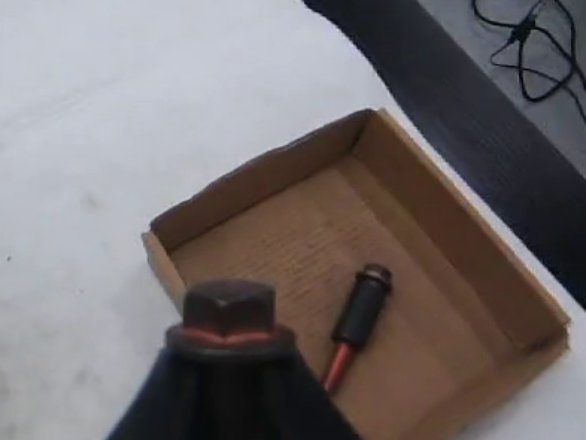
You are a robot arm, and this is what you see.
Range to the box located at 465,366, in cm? 39.9cm
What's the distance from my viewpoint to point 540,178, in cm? 46.0cm
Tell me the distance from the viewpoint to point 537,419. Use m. 0.396m
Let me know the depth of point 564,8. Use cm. 142.3cm
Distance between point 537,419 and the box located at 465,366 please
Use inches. 1.7in
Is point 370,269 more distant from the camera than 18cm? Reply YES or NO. YES
